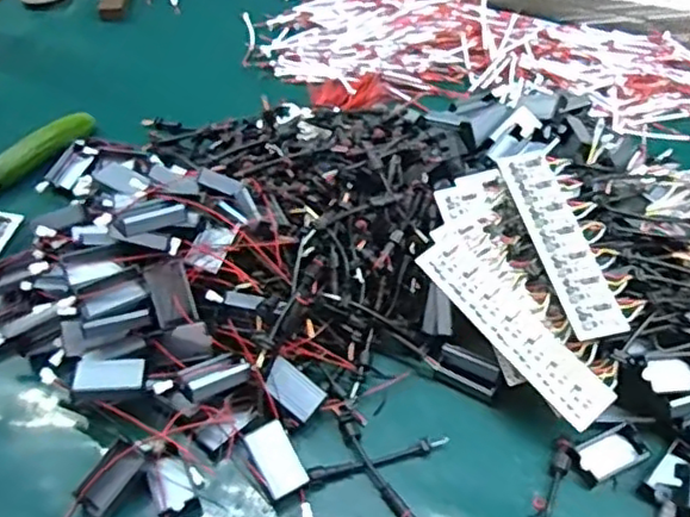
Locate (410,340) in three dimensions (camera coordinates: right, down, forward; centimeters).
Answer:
(5.5, 6.8, 57.0)

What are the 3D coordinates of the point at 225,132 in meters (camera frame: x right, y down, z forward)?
(-0.128, -0.135, 0.733)

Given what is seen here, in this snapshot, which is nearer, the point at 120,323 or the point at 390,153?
the point at 120,323

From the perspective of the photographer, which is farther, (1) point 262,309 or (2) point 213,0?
(2) point 213,0

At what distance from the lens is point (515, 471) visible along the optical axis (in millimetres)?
512

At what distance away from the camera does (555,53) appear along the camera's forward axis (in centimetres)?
87.1

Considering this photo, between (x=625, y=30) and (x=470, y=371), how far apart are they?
1.888ft

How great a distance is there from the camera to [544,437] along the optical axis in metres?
0.526

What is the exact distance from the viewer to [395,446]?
1.716 ft

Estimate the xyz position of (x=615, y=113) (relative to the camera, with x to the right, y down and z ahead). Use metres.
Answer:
(0.314, -0.168, 0.794)

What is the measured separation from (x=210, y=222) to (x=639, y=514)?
15.46 inches

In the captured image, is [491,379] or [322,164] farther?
[322,164]

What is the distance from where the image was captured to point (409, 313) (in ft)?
1.922

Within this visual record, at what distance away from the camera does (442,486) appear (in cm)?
50.2

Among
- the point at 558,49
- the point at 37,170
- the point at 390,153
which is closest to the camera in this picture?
the point at 390,153

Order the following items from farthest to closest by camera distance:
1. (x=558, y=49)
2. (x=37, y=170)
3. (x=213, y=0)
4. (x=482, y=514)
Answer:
(x=213, y=0) → (x=558, y=49) → (x=37, y=170) → (x=482, y=514)

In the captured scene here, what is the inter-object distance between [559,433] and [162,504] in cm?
30.0

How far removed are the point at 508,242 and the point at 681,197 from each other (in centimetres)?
16.3

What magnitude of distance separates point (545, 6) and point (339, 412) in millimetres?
653

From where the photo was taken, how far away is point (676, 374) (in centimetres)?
53.2

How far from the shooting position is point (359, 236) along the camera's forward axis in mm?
572

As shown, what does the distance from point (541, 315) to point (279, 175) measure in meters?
0.277

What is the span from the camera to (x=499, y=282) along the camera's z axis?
54.0 centimetres
